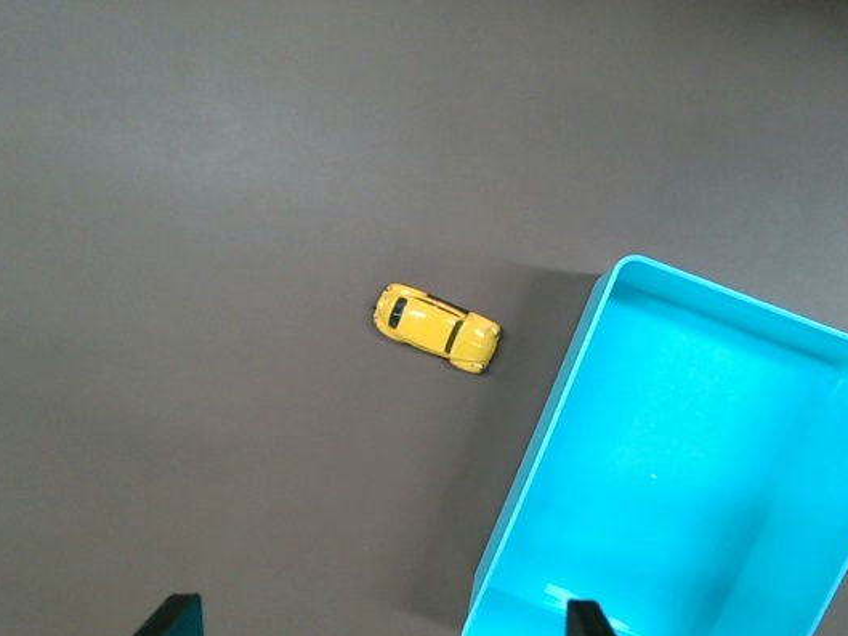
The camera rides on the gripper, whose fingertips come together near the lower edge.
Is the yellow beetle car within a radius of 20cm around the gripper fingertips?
no
